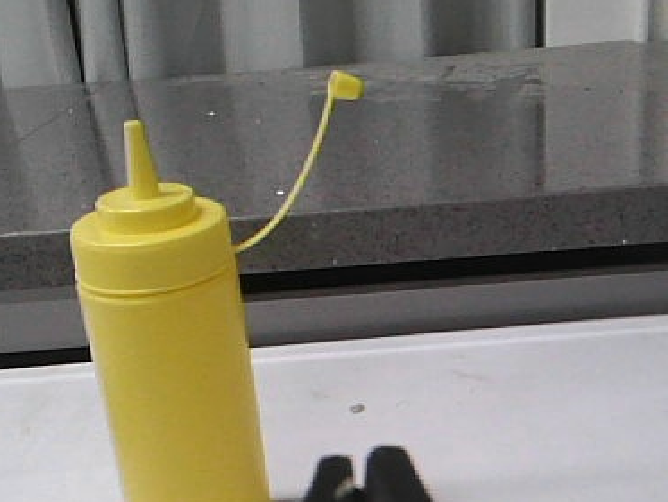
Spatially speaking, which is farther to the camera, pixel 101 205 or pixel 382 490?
pixel 101 205

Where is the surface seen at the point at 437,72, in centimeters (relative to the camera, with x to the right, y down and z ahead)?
(12.0, -20.5, 102.0)

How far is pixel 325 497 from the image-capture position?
9.7cm

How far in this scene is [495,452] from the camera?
46.2 centimetres

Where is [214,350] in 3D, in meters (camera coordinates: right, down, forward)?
(-0.047, 0.039, 0.346)

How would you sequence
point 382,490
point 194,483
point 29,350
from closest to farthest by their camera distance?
point 382,490, point 194,483, point 29,350

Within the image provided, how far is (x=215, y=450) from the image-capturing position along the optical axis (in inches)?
14.22

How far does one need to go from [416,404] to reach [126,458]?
201 millimetres

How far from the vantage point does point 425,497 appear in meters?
0.096

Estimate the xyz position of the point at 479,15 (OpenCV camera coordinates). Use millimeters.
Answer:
(190, -308, 1161)

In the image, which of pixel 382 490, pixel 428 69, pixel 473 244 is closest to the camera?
pixel 382 490

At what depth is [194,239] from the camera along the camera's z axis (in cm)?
33.0

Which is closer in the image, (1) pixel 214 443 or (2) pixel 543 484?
(1) pixel 214 443

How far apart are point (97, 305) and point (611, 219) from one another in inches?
13.82

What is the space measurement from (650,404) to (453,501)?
141mm

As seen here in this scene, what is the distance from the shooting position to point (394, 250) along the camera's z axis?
1.875ft

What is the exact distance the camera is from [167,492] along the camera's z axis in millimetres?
363

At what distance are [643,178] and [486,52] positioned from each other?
2.045 ft

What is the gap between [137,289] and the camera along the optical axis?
0.329 metres

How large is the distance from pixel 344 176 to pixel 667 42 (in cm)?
61.8

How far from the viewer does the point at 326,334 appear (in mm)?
607

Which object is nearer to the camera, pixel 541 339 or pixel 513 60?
pixel 541 339

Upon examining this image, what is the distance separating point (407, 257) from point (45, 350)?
25.6cm
